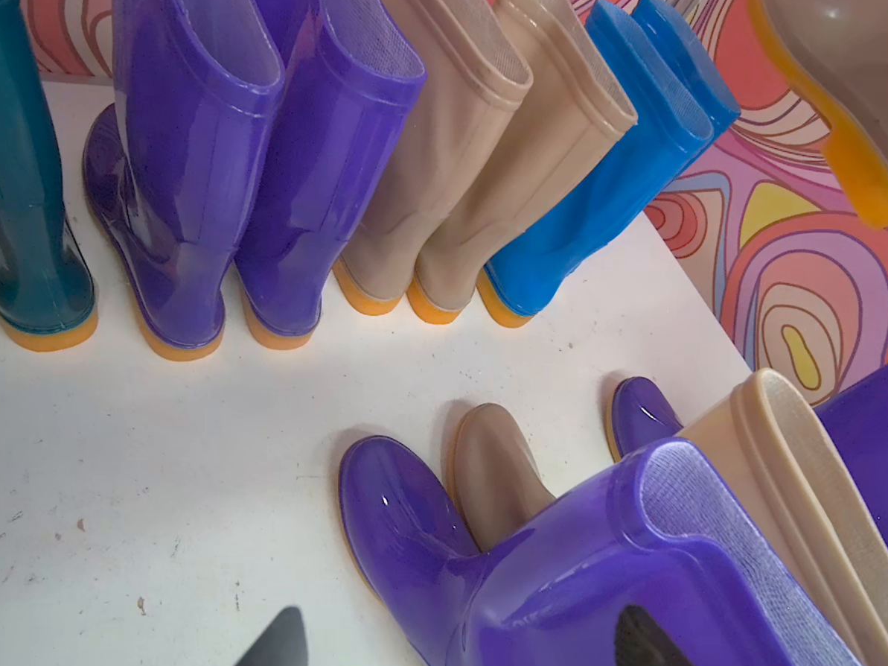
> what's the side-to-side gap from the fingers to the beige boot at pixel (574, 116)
80 mm right
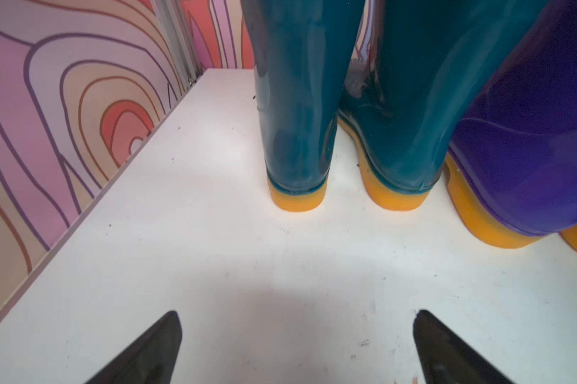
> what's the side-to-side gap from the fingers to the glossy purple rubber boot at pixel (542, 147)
156 mm right
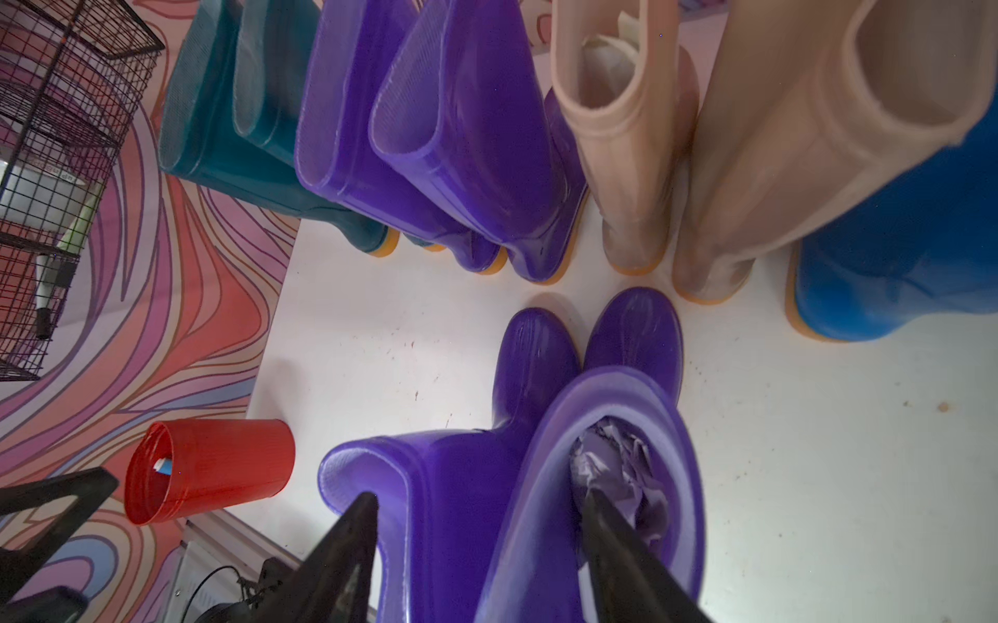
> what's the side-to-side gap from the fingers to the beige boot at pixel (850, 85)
108 mm right
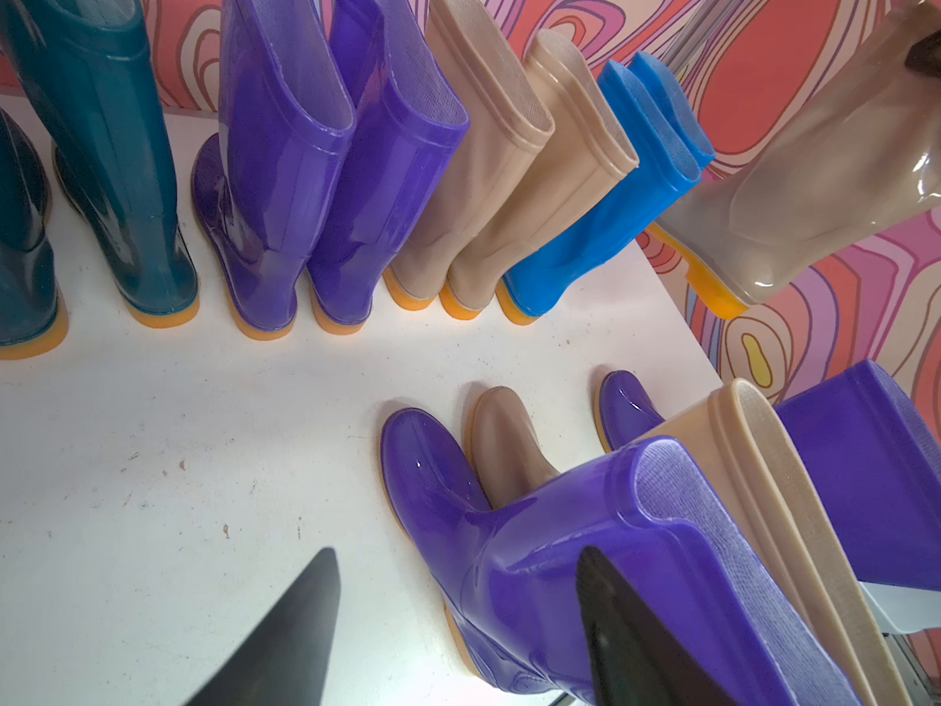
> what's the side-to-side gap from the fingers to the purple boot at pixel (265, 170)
110 mm left
